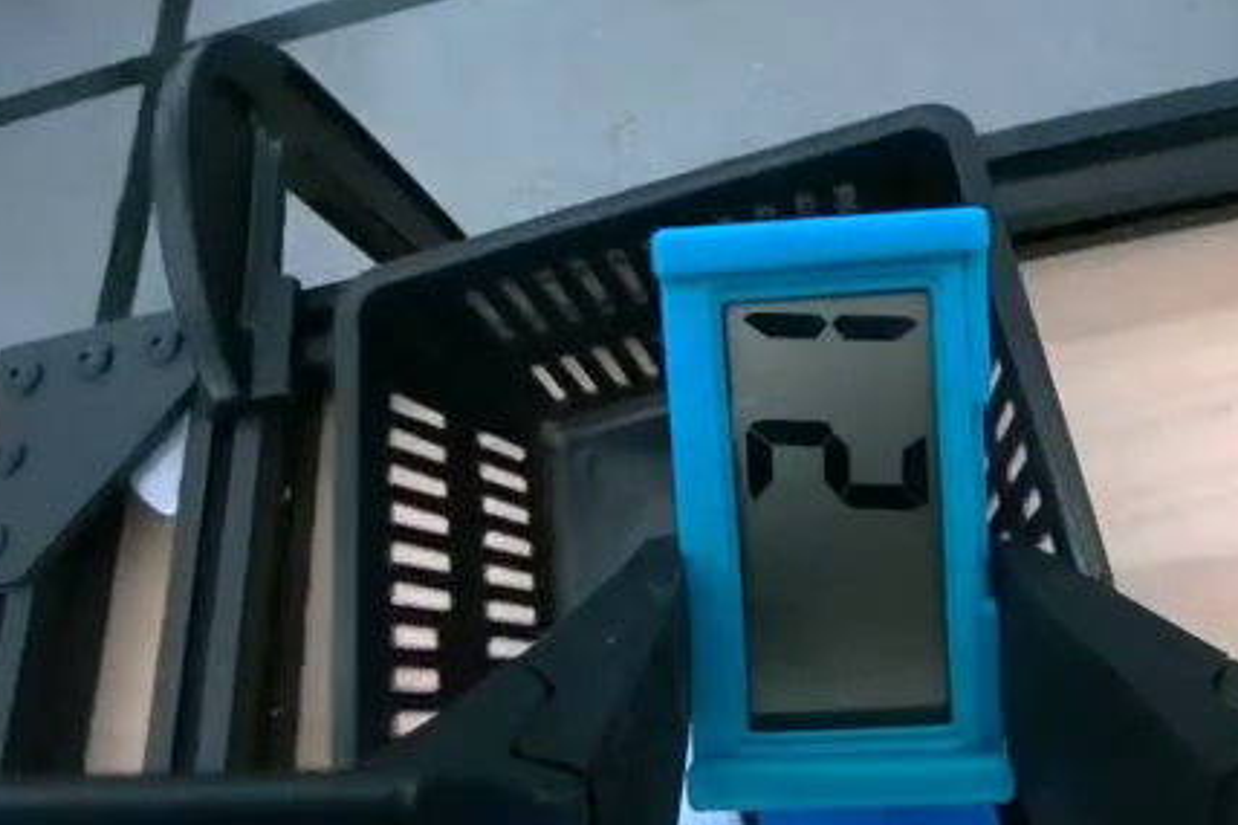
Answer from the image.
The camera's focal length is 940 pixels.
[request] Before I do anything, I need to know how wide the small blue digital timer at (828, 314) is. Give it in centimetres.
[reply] 3.3
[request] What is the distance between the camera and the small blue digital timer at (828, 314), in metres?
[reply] 0.099
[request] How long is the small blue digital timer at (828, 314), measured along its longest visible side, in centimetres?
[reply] 6.2
